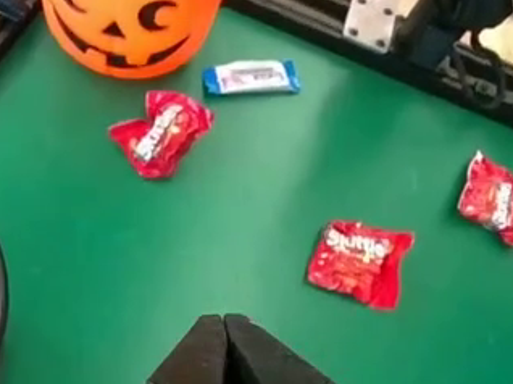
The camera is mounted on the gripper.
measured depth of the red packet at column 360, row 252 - 43 cm
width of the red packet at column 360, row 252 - 7 cm
